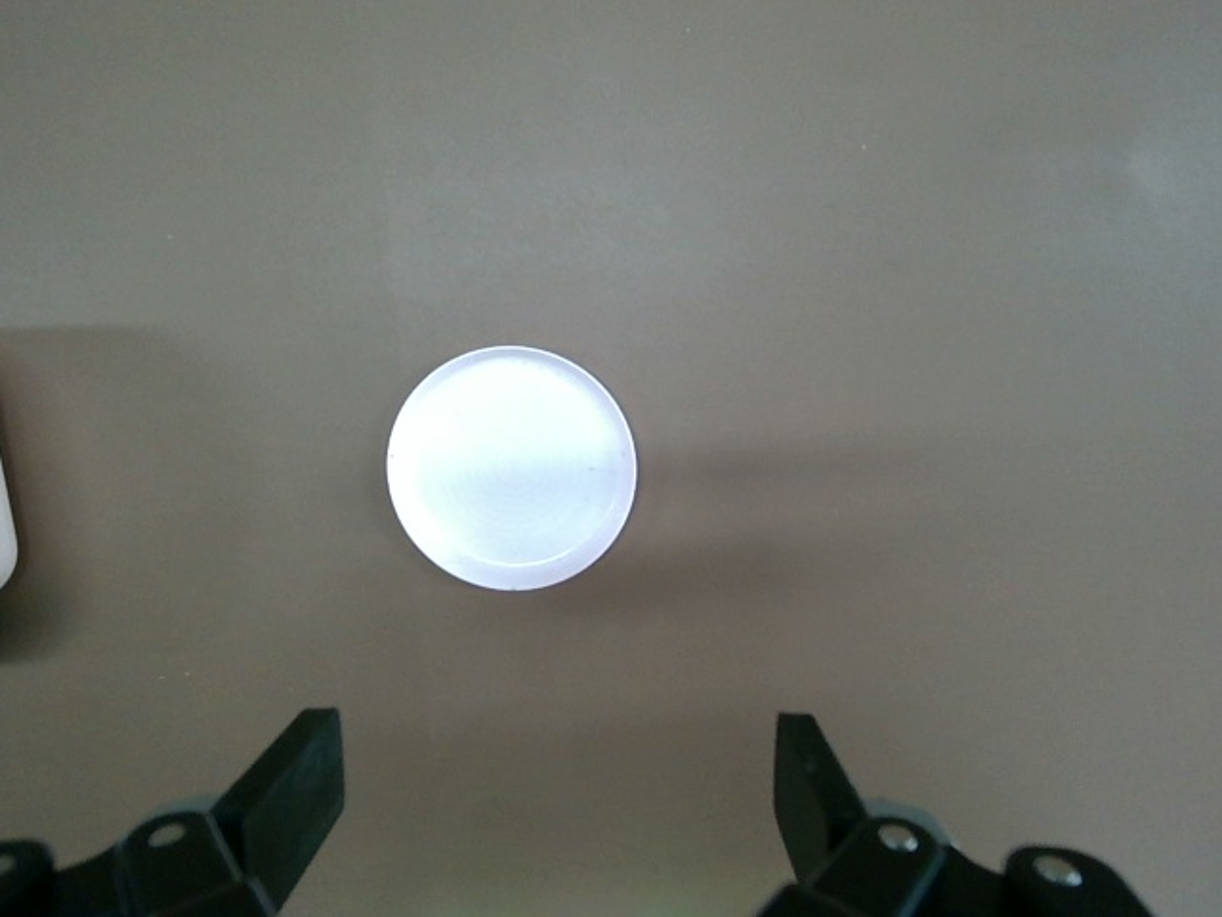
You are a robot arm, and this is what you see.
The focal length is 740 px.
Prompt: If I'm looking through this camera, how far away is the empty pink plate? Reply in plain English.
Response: 56.3 cm, roughly.

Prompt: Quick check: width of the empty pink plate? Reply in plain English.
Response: About 18.5 cm across.

